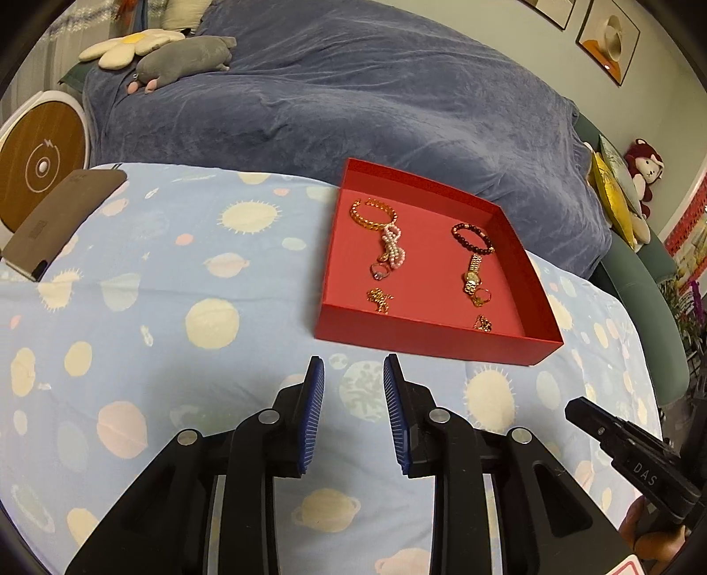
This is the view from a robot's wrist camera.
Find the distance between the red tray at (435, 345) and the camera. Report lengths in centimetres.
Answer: The red tray at (435, 345) sits about 21.4cm away.
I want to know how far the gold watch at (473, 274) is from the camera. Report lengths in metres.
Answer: Looks like 0.307m.
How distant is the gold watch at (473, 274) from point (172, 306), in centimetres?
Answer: The distance is about 31.7cm.
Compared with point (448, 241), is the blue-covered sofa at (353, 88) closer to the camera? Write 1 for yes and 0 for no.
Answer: 0
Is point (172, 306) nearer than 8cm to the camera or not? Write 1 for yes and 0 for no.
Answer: 0
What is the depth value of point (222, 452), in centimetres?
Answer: It's 6.6cm away.
